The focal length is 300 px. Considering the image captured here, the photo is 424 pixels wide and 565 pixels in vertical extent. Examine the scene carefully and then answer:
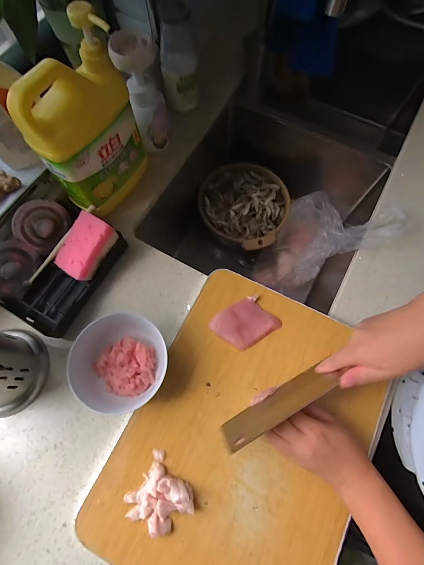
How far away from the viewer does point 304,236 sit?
643 mm

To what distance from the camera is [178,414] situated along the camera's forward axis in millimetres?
406

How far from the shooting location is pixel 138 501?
368 mm

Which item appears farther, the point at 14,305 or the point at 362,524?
the point at 14,305

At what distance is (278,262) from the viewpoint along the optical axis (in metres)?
0.65

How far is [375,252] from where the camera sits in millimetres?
494

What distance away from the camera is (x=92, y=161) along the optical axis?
1.378ft

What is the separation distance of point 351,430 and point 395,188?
0.42 metres

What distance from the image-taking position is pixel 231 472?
0.38 meters

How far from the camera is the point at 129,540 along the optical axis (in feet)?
1.18

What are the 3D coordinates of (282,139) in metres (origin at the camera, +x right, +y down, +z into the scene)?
(0.170, -0.347, 0.723)

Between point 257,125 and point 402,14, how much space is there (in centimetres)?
38.1

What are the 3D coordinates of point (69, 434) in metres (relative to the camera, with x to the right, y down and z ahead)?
(-0.196, 0.209, 0.409)

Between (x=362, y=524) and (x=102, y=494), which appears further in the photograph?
(x=102, y=494)

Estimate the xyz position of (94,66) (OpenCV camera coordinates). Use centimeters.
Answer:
(-14.4, -26.4, 36.4)

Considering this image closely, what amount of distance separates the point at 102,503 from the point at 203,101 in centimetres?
69.9

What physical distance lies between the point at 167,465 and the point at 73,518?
132 millimetres

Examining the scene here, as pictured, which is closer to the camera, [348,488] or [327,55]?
[348,488]

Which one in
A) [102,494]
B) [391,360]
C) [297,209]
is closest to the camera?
[391,360]

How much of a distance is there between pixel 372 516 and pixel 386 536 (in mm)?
18

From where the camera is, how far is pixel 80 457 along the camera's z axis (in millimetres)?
402

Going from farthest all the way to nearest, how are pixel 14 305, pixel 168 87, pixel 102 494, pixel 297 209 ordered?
pixel 297 209
pixel 168 87
pixel 14 305
pixel 102 494

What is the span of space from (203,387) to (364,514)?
0.23 meters
